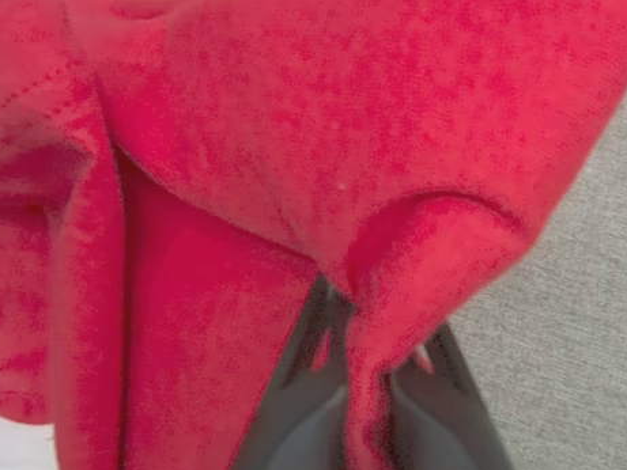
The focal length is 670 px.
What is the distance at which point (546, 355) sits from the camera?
0.207 m

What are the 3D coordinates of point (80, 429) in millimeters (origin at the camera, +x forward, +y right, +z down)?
(147, -50, 43)

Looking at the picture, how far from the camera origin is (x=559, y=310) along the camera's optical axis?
0.210 m

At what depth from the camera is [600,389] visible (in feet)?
0.670

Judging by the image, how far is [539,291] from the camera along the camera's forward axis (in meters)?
0.211

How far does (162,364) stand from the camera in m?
0.150

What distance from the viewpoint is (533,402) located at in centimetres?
20.4

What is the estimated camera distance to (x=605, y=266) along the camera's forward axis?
0.213m

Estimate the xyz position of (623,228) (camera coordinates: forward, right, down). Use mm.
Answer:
(216, 103, -2)

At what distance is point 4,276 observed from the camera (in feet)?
0.600

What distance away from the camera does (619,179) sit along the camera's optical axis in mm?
220
